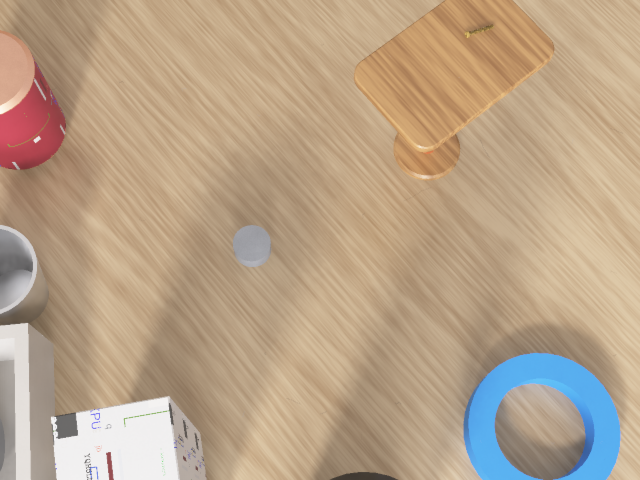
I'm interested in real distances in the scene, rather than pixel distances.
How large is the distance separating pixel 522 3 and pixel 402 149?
186 millimetres

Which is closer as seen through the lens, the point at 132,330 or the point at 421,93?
the point at 421,93

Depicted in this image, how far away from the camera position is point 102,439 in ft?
1.810

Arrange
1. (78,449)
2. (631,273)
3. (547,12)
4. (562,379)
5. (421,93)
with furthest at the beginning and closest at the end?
(547,12)
(631,273)
(562,379)
(421,93)
(78,449)

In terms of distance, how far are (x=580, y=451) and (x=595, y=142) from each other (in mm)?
264

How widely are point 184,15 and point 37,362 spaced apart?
338 millimetres

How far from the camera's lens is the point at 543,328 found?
77.2cm

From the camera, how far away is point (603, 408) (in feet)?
2.394

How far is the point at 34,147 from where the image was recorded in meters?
0.772

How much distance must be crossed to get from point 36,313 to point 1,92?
174mm

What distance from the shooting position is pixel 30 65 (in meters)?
0.715

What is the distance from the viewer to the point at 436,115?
65.3cm

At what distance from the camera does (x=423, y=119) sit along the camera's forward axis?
65.2 cm

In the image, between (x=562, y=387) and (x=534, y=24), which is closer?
(x=534, y=24)

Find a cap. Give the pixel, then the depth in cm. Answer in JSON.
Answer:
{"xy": [252, 246], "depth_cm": 77.1}

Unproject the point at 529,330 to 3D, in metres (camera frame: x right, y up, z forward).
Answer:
(0.169, -0.073, 0.772)

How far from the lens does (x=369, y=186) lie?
807 millimetres

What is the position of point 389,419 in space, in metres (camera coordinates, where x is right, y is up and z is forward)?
(0.054, -0.140, 0.747)
